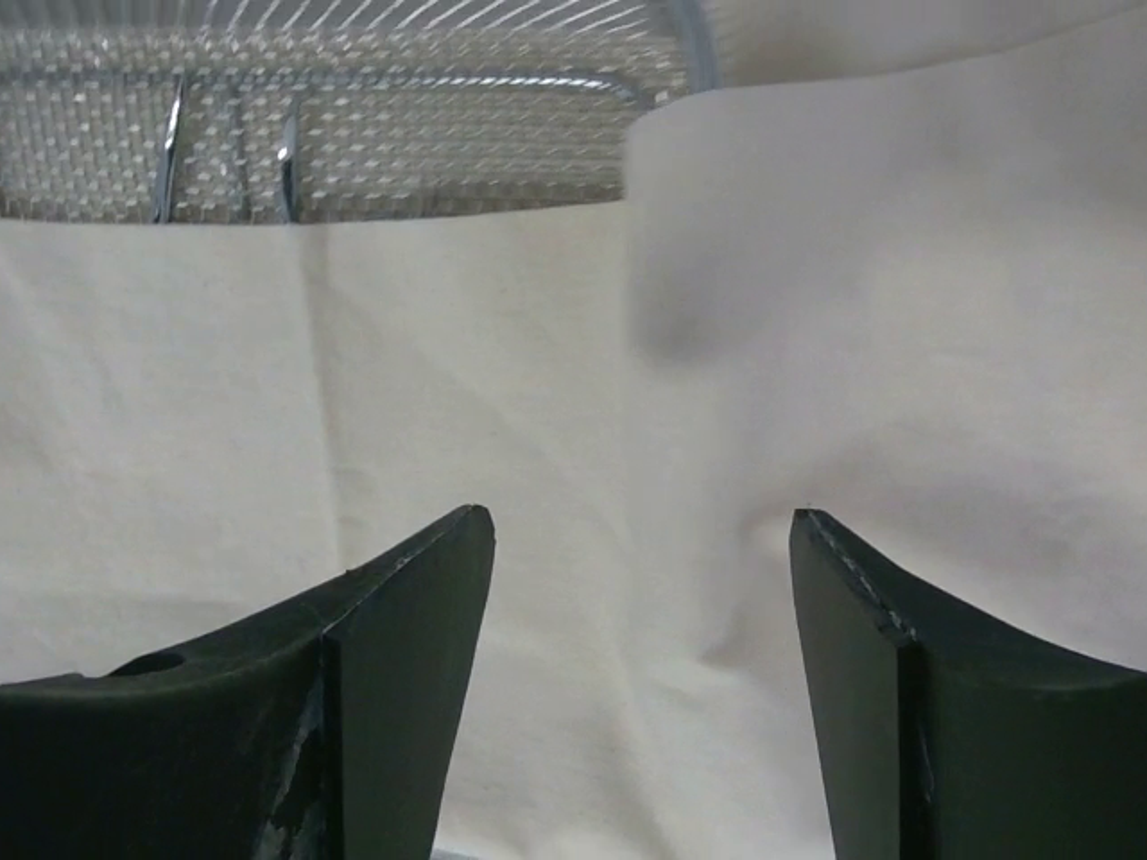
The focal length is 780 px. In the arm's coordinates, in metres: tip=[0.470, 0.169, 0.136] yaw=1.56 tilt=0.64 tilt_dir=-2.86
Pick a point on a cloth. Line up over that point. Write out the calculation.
Cloth: pixel (983, 303)
Where the gripper would land: (730, 389)
Gap right in the image ~ 0.079 m
Gap up in the image ~ 0.031 m
Image right, in the arm's axes = (cos(yaw), sin(yaw)) = (cos(1.56), sin(1.56)) = (0.011, 1.000)
Image up, in the arm's axes = (-sin(yaw), cos(yaw)) = (-1.000, 0.011)
Move = gap right * image right + gap up * image up = 0.079 * (0.011, 1.000) + 0.031 * (-1.000, 0.011) = (-0.030, 0.079) m
New position = tip + move = (0.470, 0.169) + (-0.030, 0.079) = (0.440, 0.248) m
Length of the move = sqrt((-0.030)**2 + 0.079**2) = 0.085 m
Lined up before the move (within 0.02 m)? 0.085 >= 0.02, so no
